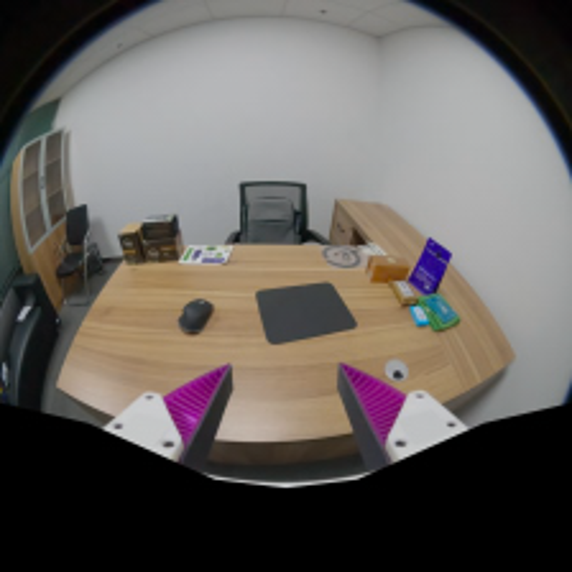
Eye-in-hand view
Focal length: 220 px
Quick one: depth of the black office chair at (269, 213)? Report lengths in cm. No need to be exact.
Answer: roughly 123 centimetres
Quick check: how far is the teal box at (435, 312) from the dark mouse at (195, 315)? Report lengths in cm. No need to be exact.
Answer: roughly 74 centimetres
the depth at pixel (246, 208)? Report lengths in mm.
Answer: roughly 1229 millimetres
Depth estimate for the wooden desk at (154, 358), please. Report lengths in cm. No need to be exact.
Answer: roughly 46 centimetres
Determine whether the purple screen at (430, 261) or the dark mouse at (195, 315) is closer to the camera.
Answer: the dark mouse
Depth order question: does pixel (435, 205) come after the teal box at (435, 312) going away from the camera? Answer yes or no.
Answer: yes
